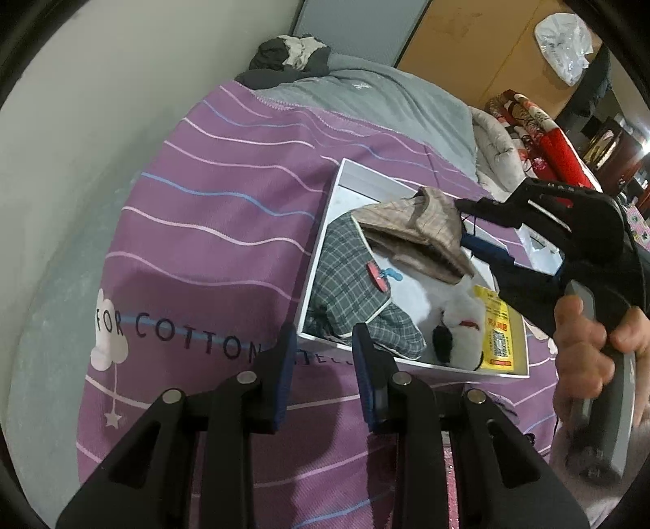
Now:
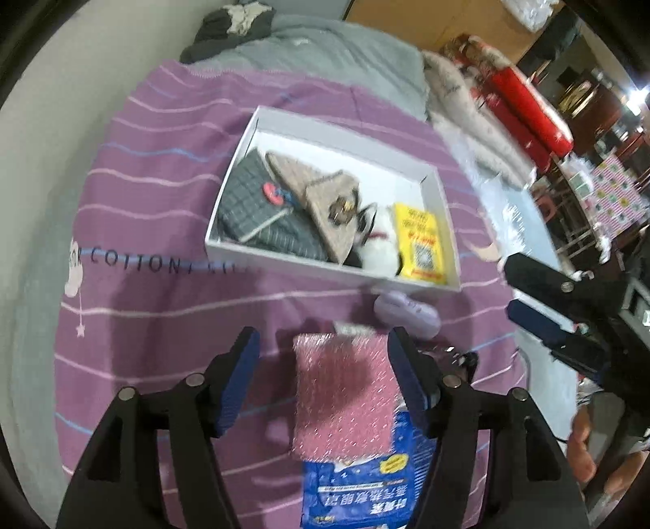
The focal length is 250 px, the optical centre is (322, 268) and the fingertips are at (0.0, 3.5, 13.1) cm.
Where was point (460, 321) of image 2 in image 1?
[521, 403]
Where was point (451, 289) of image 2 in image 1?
[521, 377]
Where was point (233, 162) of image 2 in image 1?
[324, 227]
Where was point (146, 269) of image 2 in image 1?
[219, 353]
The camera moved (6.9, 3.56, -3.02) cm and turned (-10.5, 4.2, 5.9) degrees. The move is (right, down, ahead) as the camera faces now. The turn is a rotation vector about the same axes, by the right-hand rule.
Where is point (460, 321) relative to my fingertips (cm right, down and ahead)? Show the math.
In image 1: (521, 403)
Lens distortion: too large to triangulate
Depth by eye ≈ 27.4 cm
Right of the camera ≈ 17.3 cm
Down from the camera ≈ 6.6 cm
Offset = (right, down, depth) - fingertips = (17.3, 6.6, 27.4) - (0.0, 3.5, 13.1) = (17.3, 3.1, 14.3) cm
Would closing now pinch that exact spot? no
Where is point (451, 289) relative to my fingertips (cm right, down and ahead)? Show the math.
In image 1: (521, 377)
Lens distortion: too large to triangulate
Depth by eye ≈ 25.0 cm
Right of the camera ≈ 14.4 cm
Down from the camera ≈ 2.4 cm
Offset = (right, down, depth) - fingertips = (14.4, 2.4, 25.0) - (0.0, 3.5, 13.1) = (14.4, -1.1, 11.9) cm
Would closing now pinch that exact spot? no
